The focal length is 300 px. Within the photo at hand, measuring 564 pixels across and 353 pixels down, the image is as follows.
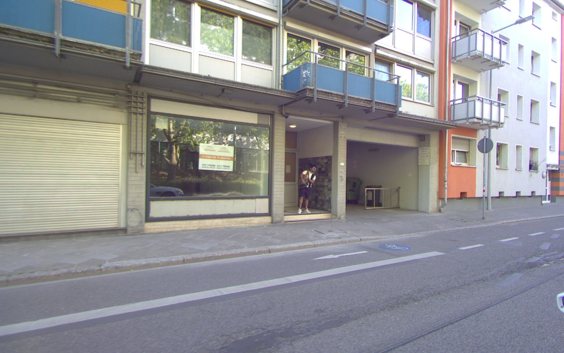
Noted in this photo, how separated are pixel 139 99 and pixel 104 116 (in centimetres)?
87

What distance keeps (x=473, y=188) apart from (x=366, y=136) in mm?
7033

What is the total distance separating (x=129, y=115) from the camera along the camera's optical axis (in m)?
7.25

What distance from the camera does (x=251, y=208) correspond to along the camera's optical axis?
9.03 metres

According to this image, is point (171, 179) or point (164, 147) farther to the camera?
point (171, 179)

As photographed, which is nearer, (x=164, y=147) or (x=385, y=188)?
(x=385, y=188)

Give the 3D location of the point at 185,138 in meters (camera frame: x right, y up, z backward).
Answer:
(-4.24, 1.59, -13.09)

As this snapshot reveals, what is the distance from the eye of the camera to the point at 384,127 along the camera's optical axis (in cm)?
1203

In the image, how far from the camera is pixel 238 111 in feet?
28.7

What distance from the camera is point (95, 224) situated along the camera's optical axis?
23.0 ft

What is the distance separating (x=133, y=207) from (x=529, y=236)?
1071cm

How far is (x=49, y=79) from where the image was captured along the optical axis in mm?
6526

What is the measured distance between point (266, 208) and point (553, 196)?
21.6 m

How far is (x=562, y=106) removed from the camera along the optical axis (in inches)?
798

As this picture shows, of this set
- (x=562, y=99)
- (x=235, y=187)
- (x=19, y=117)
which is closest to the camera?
(x=19, y=117)

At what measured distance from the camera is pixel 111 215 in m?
7.17

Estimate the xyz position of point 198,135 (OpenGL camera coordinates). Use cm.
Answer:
(-333, 155, -1190)

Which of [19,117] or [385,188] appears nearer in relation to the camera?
[19,117]

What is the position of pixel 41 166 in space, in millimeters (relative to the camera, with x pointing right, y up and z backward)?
(-5250, 216, -6520)

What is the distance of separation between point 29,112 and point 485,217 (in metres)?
14.8

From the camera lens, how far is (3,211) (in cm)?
620

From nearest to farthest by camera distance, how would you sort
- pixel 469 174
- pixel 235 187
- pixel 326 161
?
1. pixel 326 161
2. pixel 235 187
3. pixel 469 174

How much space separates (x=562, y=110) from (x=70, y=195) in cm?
2776
